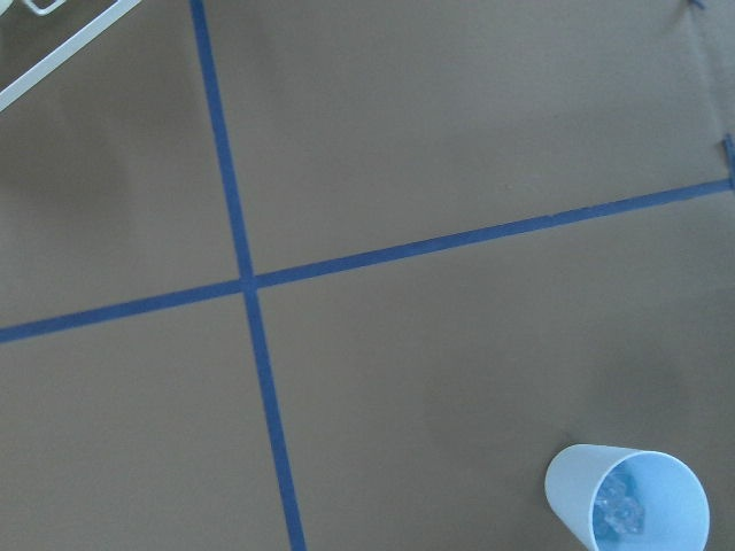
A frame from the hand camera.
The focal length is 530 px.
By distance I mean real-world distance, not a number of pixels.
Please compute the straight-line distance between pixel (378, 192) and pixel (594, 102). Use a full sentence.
Pixel (378, 192) and pixel (594, 102) sit about 20.1 centimetres from each other.
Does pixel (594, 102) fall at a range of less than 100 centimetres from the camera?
Yes.
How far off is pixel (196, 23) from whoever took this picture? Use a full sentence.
Pixel (196, 23) appears at a camera distance of 40.7 centimetres.
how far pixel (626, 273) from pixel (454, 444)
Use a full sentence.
The real-world distance between pixel (626, 273) and pixel (454, 444) is approximately 19.5 centimetres.
